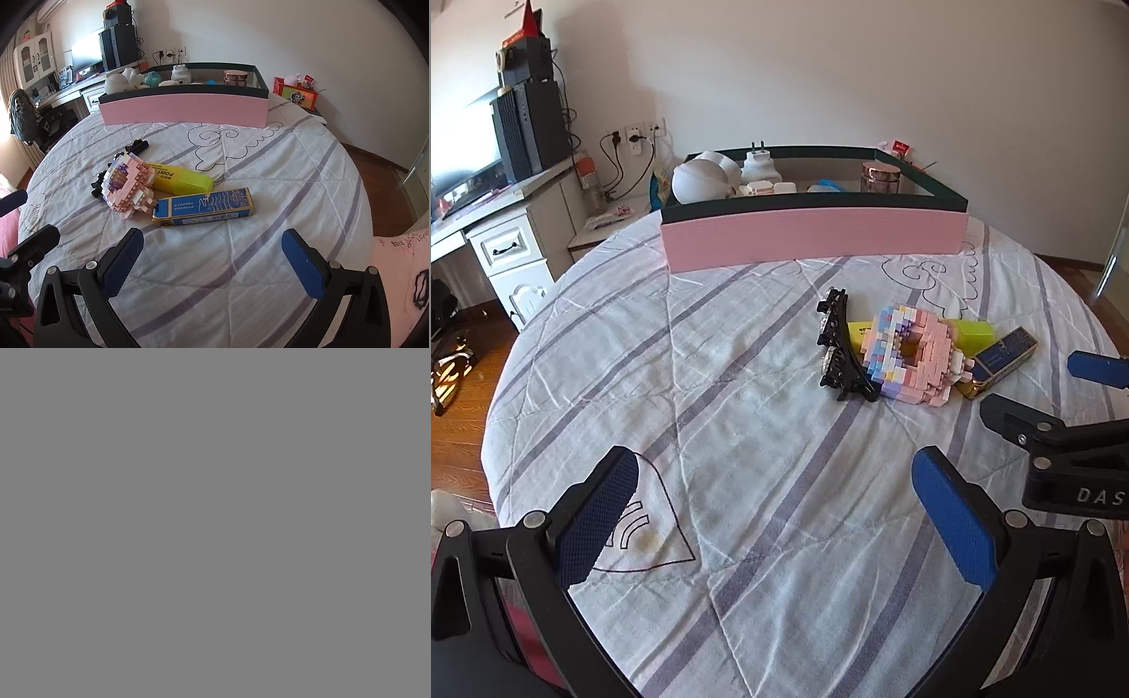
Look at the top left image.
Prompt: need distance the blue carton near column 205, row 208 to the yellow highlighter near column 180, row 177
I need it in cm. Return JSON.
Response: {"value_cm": 3.9}

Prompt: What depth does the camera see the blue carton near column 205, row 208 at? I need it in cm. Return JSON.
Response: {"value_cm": 12.5}

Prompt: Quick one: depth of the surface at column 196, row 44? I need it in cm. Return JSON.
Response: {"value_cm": 97.4}

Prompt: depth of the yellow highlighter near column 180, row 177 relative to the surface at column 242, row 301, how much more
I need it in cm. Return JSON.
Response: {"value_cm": 5.6}

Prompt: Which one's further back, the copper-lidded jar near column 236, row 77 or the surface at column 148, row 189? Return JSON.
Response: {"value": "copper-lidded jar near column 236, row 77"}

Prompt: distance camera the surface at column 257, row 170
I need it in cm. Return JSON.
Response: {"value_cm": 16.7}

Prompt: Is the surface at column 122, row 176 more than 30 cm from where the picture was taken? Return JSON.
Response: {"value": false}

